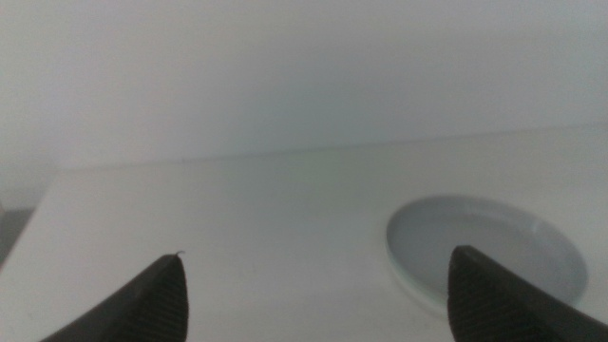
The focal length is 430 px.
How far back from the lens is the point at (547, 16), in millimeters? I'd say 646 millimetres.
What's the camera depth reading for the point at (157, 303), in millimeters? That's 99 millimetres.
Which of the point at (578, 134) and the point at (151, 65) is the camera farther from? The point at (578, 134) is the more distant one.
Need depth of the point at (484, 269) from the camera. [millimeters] The camera is 100 millimetres from the point at (484, 269).
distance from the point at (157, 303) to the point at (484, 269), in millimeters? About 76 millimetres.
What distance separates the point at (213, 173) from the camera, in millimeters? The camera is 609 millimetres from the point at (213, 173).
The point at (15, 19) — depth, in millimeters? It's 505 millimetres away.
